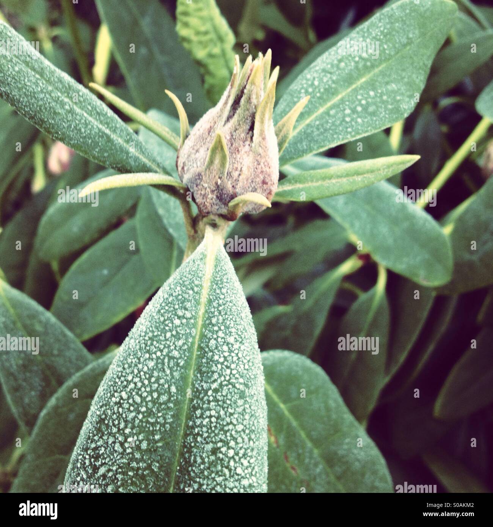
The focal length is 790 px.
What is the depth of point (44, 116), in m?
0.218
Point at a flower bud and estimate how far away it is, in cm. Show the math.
Pixel: (235, 144)
Opposite edges: (213, 214), (268, 51)
Apparent size = sqrt((268 - 213)^2 + (214 - 51)^2) = 172 px
Physical size: about 4.8 cm
Depth = focal length * physical size / apparent size = 790 * 4.8 / 172 = 22.0 cm
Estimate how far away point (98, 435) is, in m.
0.212
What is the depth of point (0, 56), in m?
0.210
